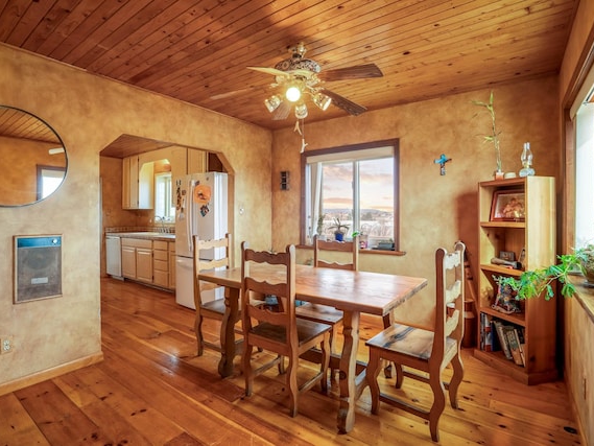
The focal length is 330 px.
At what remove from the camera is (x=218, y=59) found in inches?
99.0

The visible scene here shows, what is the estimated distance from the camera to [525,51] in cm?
237

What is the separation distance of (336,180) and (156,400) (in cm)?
302

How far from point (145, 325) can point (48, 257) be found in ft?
4.71

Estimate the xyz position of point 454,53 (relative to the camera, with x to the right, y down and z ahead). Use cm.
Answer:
(117, -125, 242)

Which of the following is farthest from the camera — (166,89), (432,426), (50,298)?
(166,89)

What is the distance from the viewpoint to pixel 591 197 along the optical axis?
2.17 m

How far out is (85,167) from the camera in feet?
8.78

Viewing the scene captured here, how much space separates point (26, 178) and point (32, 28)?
39.7 inches

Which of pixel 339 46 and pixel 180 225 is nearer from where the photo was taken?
pixel 339 46

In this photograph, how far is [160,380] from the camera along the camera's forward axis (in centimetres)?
245

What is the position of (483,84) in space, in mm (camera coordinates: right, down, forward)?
(1699, -1262, 2974)

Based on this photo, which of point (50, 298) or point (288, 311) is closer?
point (288, 311)

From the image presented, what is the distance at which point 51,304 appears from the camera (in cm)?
253

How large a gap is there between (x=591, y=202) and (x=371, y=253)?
6.58 feet

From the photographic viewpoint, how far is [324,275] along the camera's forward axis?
2.52m

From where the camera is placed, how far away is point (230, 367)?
2542mm

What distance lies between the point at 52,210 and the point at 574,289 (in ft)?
11.2

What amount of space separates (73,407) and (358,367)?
6.18ft

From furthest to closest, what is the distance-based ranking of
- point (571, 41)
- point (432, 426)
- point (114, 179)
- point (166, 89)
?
point (114, 179)
point (166, 89)
point (571, 41)
point (432, 426)

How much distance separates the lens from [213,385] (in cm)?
238

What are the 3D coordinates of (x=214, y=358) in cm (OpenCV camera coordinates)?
(-71, 117, 282)
